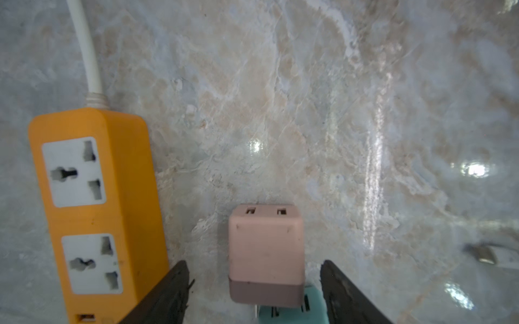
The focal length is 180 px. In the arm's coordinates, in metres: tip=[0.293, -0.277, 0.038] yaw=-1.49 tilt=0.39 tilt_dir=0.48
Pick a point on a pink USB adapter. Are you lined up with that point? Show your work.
Pink USB adapter: at (266, 252)
Where the gripper would land: (256, 265)
Offset right in the image ≈ 0.005 m
Offset up in the image ≈ 0.008 m
Image right, in the arm's axes = (cos(yaw), sin(yaw)) = (cos(-1.49), sin(-1.49)) = (0.081, -0.997)
Image up, in the arm's axes = (-sin(yaw), cos(yaw)) = (0.997, 0.081)
Move = offset right × image right + offset up × image up = 0.005 × (0.081, -0.997) + 0.008 × (0.997, 0.081) = (0.008, -0.004) m
New position = tip + move = (0.293, -0.277) + (0.008, -0.004) = (0.301, -0.281) m
Length of the move = √(0.008² + (-0.004)²) = 0.009 m
Lined up (within 0.02 m)? 0.009 < 0.02, so yes
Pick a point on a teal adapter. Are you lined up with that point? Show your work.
Teal adapter: at (311, 297)
Where the gripper would land: (256, 265)
Offset right in the image ≈ 0.031 m
Offset up in the image ≈ -0.029 m
Image right, in the arm's axes = (cos(yaw), sin(yaw)) = (cos(-1.49), sin(-1.49)) = (0.081, -0.997)
Image up, in the arm's axes = (-sin(yaw), cos(yaw)) = (0.997, 0.081)
Move = offset right × image right + offset up × image up = 0.031 × (0.081, -0.997) + (-0.029) × (0.997, 0.081) = (-0.026, -0.033) m
New position = tip + move = (0.293, -0.277) + (-0.026, -0.033) = (0.267, -0.310) m
Length of the move = √((-0.026)² + (-0.033)²) = 0.042 m
Lined up (within 0.02 m)? 0.042 ≥ 0.02, so no
